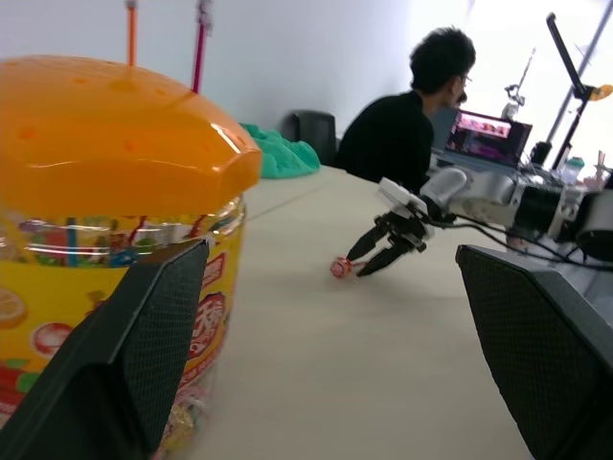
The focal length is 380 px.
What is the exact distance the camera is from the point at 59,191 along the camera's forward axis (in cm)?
11.6

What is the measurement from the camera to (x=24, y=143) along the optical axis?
11.0 centimetres

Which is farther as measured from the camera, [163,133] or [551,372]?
[163,133]

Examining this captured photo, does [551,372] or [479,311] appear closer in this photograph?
[551,372]

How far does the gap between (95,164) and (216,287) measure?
0.251ft

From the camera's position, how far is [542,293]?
68 mm

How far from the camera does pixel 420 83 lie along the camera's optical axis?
3.823 ft

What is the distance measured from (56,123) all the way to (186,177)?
0.138 feet

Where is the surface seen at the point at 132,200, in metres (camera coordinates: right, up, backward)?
(-0.057, 0.011, -0.126)

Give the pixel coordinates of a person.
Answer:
(412, 124)

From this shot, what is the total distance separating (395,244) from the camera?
46.4 centimetres

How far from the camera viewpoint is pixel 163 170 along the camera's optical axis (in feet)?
0.422

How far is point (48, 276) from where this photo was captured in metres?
0.128

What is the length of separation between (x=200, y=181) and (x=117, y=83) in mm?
57

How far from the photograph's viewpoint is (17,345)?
0.454 feet

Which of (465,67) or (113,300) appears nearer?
(113,300)

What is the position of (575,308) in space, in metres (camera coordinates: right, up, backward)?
(0.046, -0.013, -0.064)
